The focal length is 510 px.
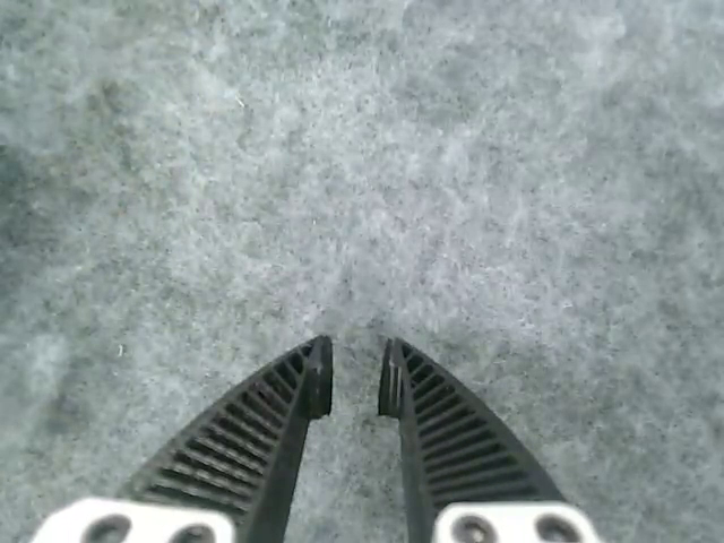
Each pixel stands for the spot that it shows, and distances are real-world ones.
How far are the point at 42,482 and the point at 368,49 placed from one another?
15.2cm

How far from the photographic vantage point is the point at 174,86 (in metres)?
0.15

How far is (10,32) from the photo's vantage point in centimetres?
15.5

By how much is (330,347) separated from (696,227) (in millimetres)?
109

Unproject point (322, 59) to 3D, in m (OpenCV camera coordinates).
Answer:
(-0.015, -0.064, 0.154)

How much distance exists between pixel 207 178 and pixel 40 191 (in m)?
0.05

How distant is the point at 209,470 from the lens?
8.5 cm

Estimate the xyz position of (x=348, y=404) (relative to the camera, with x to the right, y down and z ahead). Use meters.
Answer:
(-0.006, 0.036, 0.139)

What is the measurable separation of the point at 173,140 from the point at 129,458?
0.294ft

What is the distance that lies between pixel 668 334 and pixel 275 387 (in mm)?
108

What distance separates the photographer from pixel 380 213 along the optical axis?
0.15m

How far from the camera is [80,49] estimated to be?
15.4 centimetres

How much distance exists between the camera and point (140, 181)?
0.486 feet

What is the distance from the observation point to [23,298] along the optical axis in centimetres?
14.3

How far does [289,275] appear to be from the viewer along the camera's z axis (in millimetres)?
144

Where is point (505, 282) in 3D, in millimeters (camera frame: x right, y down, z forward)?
(37, 3, 144)

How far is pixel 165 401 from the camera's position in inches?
5.47

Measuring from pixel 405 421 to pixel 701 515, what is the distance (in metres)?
0.09
